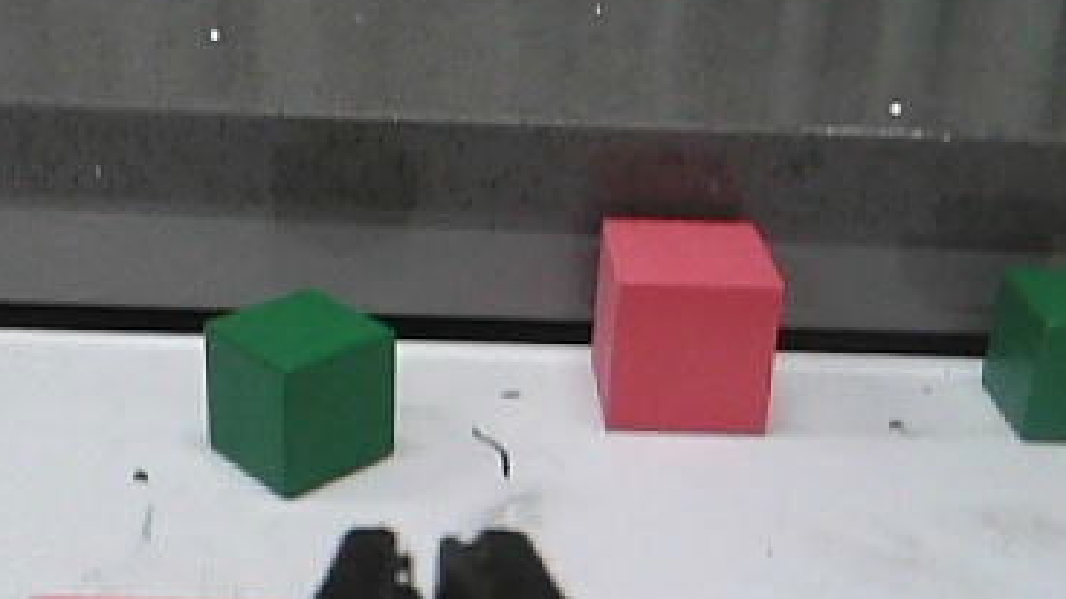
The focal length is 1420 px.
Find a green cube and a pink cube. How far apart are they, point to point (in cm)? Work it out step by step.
Green cube: at (296, 366), depth ≈ 45.7 cm
Pink cube: at (690, 287), depth ≈ 49.7 cm
Offset in the image plane ≈ 13.6 cm
Depth offset = 49.7 - 45.7 = 4.0 cm
Total distance = √(offset in the image plane² + depth offset²) = √(13.6² + 4.0²) = 14.2 cm
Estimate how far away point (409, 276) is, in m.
0.58
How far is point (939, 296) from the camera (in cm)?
57.8
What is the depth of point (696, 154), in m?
0.55
